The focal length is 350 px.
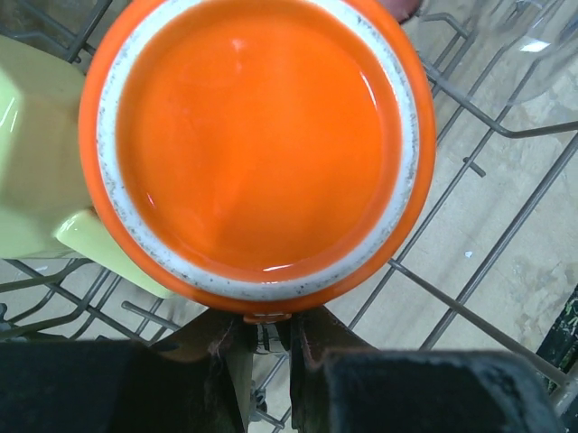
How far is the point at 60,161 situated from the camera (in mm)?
114

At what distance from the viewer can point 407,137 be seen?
0.258 feet

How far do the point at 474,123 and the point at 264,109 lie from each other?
236mm

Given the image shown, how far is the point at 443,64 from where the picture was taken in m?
0.255

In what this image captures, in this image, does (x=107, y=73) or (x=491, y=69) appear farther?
(x=491, y=69)

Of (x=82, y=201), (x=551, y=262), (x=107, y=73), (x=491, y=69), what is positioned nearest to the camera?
(x=107, y=73)

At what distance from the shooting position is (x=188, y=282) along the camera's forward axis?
0.084 meters

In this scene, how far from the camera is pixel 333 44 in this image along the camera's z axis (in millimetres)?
77

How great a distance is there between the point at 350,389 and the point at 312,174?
5.8cm

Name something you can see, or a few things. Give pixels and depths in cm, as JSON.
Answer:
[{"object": "yellow-green cup", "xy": [36, 161], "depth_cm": 10.7}]

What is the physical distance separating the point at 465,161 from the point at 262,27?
9.20 inches

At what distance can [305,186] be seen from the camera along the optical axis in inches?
3.27

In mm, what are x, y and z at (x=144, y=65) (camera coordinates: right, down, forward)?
(-32, -33, 75)

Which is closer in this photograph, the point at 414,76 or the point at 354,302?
the point at 414,76

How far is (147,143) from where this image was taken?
0.263 feet

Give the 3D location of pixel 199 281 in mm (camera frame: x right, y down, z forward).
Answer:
(-23, 15, 84)

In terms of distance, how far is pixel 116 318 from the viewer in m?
0.258

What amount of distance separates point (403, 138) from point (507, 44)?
0.249 m
